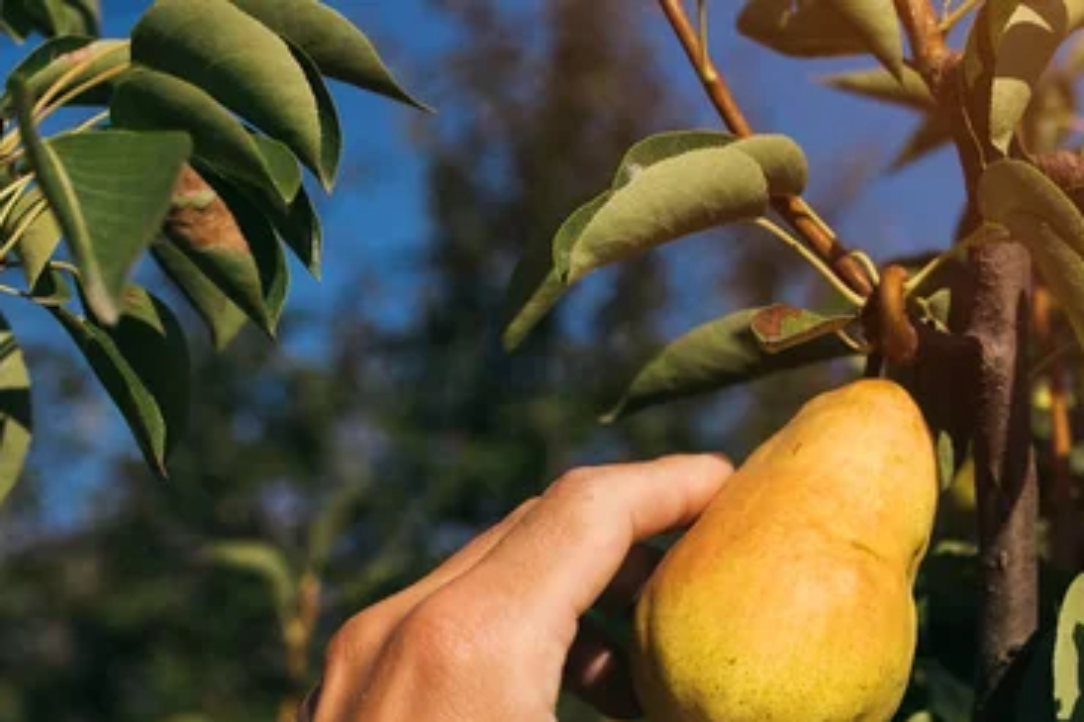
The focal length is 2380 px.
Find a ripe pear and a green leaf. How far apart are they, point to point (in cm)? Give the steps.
Ripe pear: pixel (797, 592), depth ≈ 50.8 cm
Green leaf: pixel (654, 209), depth ≈ 51.1 cm
Offset across the image ≈ 8.8 cm
Depth offset = 51.1 - 50.8 = 0.3 cm
Total distance = sqrt(offset across the image^2 + depth offset^2) = sqrt(8.8^2 + 0.3^2) = 8.8 cm
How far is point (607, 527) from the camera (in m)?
0.542
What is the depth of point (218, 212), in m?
0.562
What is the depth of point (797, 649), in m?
0.504
